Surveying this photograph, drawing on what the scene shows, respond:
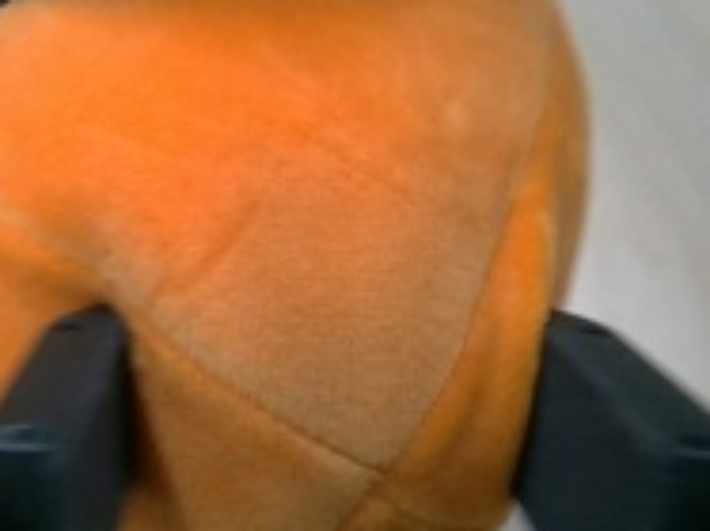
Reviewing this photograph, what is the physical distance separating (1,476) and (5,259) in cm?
3.0

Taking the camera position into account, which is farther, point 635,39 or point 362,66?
point 635,39

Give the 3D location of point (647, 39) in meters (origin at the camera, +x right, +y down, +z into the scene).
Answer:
(0.098, -0.077, 0.303)

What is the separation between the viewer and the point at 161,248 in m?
0.08

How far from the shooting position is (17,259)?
0.08 metres

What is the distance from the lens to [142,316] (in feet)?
0.27

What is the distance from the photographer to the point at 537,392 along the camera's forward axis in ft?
0.30

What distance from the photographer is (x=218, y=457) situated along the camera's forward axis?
0.08m

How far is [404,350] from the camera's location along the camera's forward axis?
8.4 cm

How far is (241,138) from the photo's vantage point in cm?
8.3

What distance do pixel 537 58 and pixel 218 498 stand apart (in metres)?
0.06

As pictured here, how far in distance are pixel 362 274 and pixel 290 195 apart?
1.1cm

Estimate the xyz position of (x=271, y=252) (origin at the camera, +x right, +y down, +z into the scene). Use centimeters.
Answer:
(-0.9, -0.1, 8.2)

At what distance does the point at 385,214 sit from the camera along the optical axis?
85 mm

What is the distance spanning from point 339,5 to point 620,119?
209 millimetres

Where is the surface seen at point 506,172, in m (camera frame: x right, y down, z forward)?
(0.016, -0.010, 0.090)

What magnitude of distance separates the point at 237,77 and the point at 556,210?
0.04 meters

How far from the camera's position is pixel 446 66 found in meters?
0.09

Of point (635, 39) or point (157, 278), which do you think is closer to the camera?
point (157, 278)
